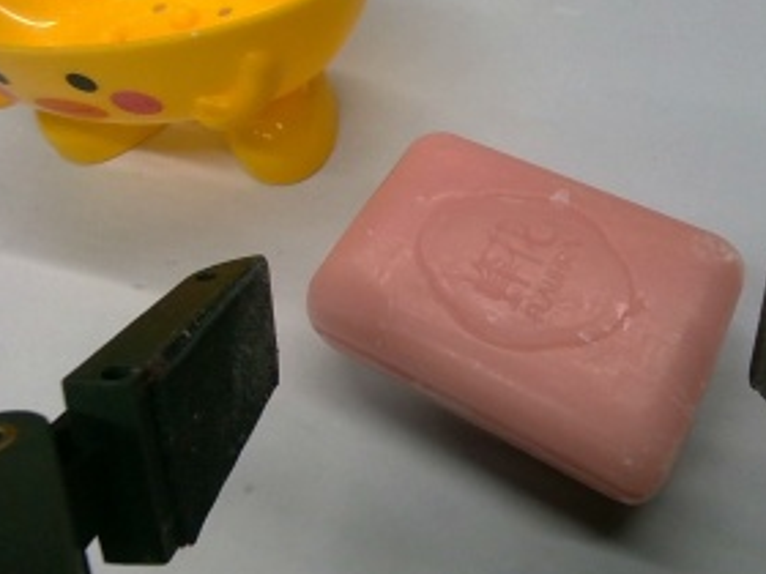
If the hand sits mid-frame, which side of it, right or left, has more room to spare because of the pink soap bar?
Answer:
left
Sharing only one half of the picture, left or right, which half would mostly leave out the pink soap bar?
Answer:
left
